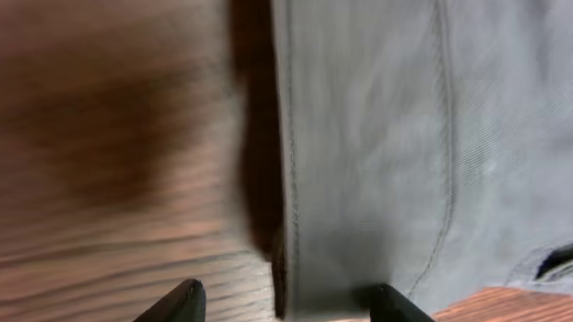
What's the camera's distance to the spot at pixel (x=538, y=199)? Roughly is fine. around 0.14 metres
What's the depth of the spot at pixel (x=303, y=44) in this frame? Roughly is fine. around 0.11 metres
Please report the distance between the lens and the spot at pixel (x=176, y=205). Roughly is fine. around 0.12 metres
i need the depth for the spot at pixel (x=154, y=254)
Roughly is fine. around 0.12 metres
